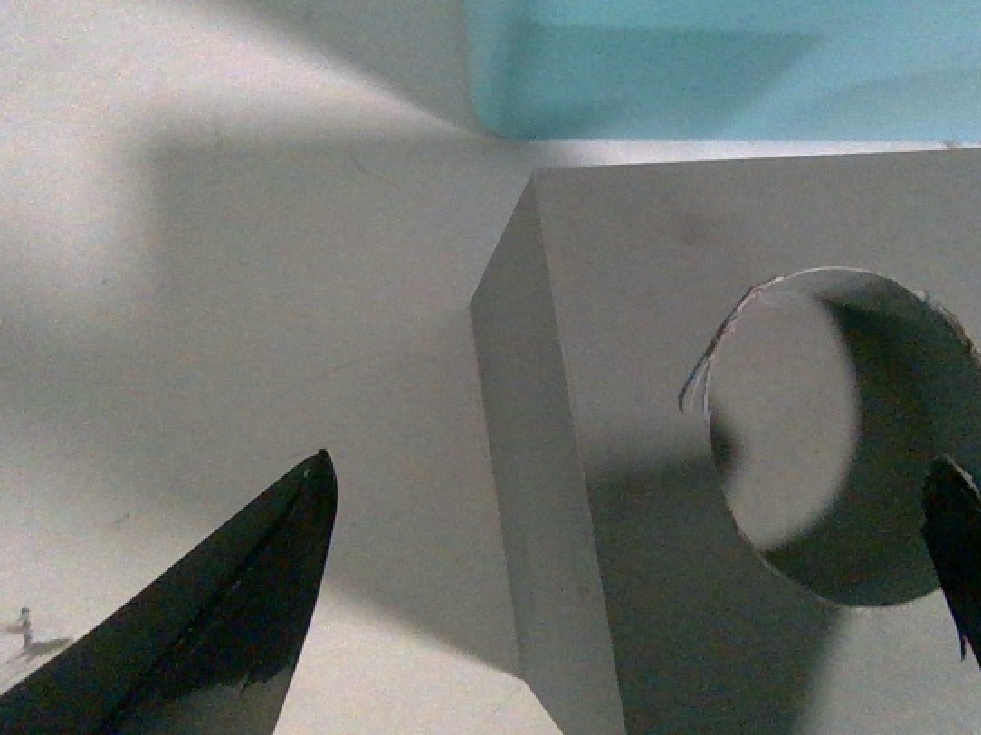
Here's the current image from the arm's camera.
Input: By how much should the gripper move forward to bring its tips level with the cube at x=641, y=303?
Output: Approx. 0.012 metres
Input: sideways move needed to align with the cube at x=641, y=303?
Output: 0.004 metres right
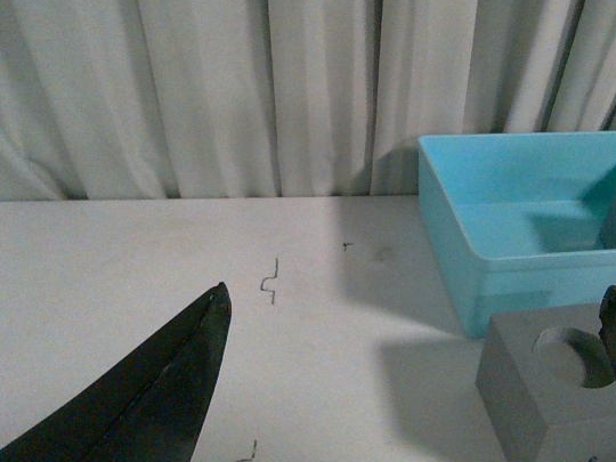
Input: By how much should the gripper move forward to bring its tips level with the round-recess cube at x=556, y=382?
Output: Approx. 0.109 metres
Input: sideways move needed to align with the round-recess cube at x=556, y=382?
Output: 0.111 metres right
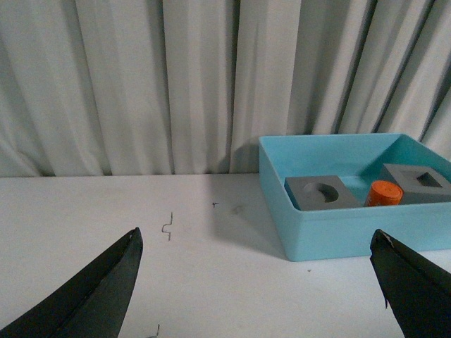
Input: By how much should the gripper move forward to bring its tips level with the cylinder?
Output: Approx. 0.272 metres
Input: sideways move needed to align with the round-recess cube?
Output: 0.147 metres right
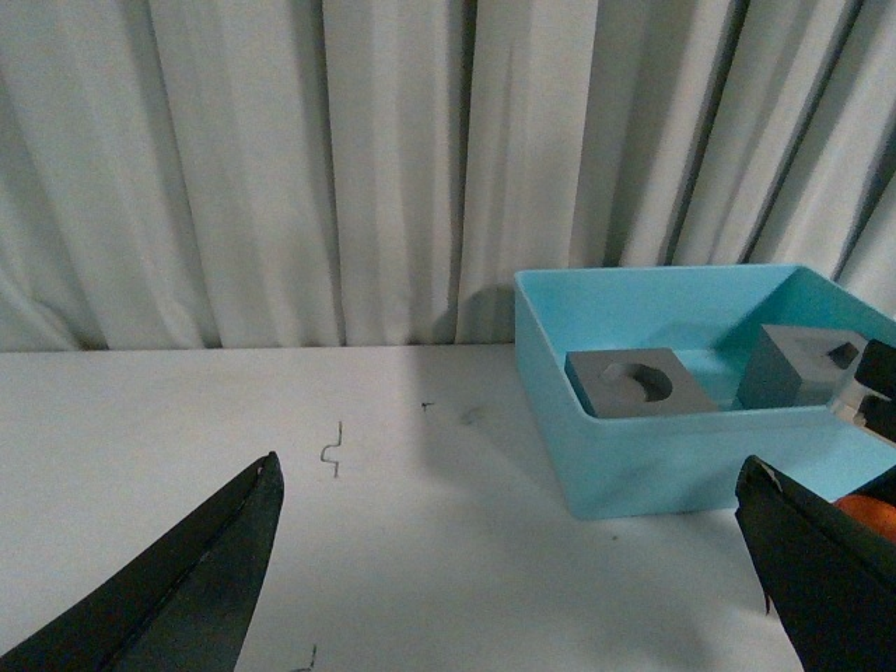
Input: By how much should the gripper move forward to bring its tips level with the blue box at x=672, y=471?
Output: Approx. 0.212 metres
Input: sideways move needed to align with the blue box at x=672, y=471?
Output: 0.147 metres right
